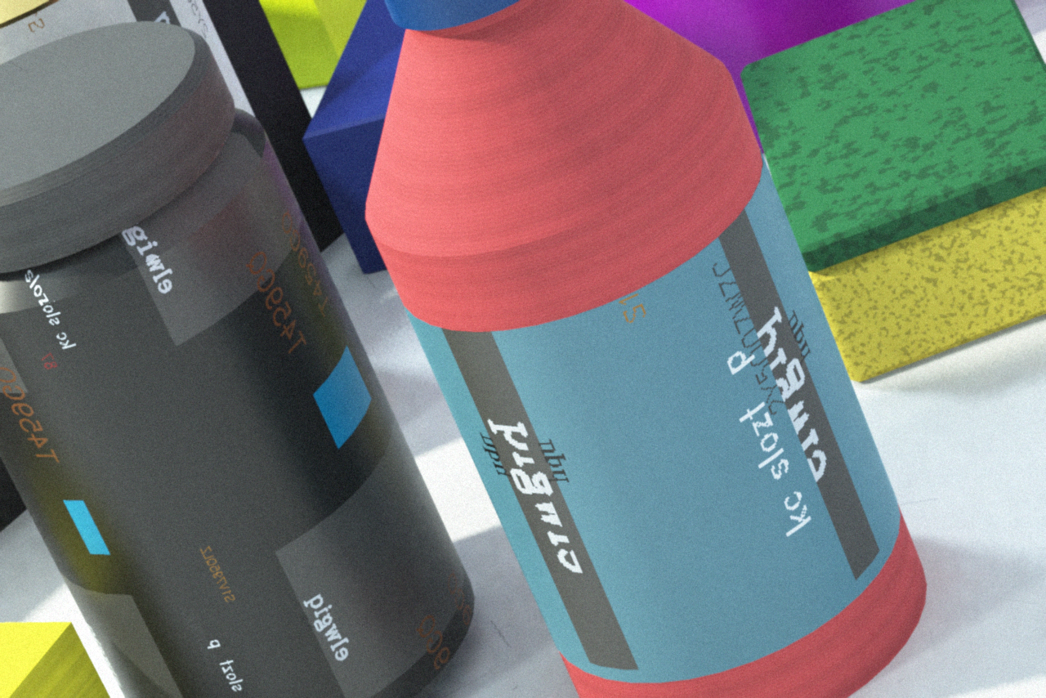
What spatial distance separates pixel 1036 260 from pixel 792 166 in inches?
2.13

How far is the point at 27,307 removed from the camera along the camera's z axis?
65.3 centimetres

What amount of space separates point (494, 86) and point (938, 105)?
0.548 feet

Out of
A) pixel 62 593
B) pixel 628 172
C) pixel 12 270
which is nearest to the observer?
pixel 628 172

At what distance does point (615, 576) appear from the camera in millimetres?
647

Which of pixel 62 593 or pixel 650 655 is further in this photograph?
pixel 62 593

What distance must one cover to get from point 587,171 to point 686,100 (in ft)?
0.072

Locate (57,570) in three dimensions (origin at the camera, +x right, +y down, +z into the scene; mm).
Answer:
(-95, 45, 802)

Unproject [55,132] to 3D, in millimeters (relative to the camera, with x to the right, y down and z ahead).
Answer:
(-78, -36, 659)

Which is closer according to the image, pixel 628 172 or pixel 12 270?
pixel 628 172

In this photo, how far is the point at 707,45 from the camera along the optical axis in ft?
2.733

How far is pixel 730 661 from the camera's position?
65.2 cm

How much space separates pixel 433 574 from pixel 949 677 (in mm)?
100

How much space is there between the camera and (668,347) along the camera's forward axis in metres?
0.625

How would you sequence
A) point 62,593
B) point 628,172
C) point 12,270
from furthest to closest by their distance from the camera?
point 62,593, point 12,270, point 628,172

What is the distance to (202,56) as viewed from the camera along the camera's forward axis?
666 millimetres

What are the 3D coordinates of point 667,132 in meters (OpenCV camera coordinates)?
(0.023, -0.034, 0.619)

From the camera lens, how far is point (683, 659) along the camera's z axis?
2.141ft

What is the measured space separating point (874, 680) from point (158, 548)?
0.124 metres

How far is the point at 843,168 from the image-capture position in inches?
29.63

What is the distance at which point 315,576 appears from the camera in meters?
0.682

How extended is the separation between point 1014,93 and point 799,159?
4.3cm
